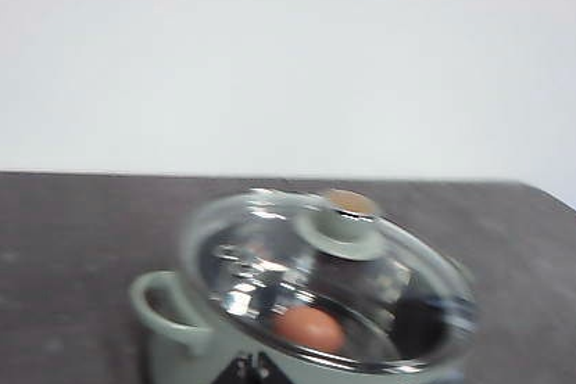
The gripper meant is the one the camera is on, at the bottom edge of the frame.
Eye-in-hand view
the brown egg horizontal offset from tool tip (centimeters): right by 4.9
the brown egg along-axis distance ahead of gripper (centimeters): 34.2
